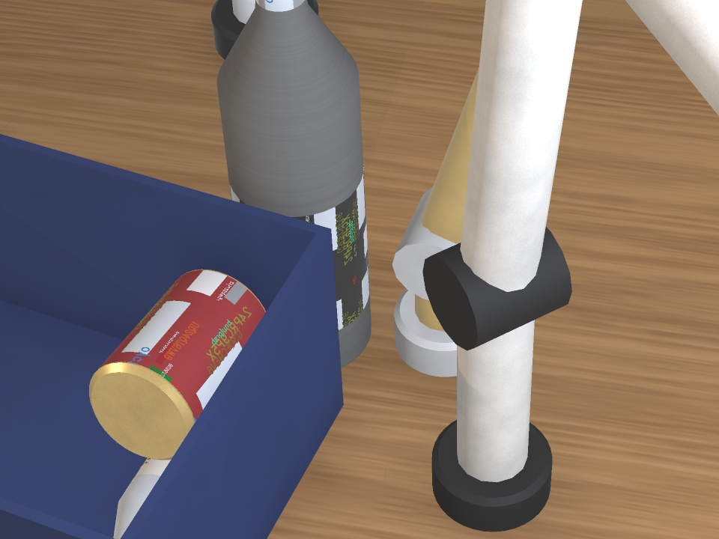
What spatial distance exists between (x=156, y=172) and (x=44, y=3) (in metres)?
0.251

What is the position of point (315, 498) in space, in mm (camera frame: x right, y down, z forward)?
(-29, 150, 1136)

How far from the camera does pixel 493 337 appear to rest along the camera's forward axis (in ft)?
3.221

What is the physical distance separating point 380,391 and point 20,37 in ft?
1.661

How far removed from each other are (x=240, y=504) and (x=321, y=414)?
0.120 meters

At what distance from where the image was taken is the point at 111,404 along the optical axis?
3.456 ft

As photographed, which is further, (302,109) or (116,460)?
(116,460)

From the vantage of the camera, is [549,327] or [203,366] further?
[549,327]

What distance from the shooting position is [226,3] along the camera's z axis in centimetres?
145.1

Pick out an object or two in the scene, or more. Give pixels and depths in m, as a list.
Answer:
- can (174,362): 1.038 m

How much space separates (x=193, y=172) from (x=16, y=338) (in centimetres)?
20.8

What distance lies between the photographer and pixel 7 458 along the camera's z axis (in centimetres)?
116.5

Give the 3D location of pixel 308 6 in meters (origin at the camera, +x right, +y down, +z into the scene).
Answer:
(-0.031, -0.157, 1.034)

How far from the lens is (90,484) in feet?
3.764

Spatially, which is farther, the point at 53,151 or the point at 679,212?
the point at 679,212

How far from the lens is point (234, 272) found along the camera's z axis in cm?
112.7

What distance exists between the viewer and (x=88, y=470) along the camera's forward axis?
1.155 metres

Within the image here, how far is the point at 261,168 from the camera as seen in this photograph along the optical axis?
1.073m
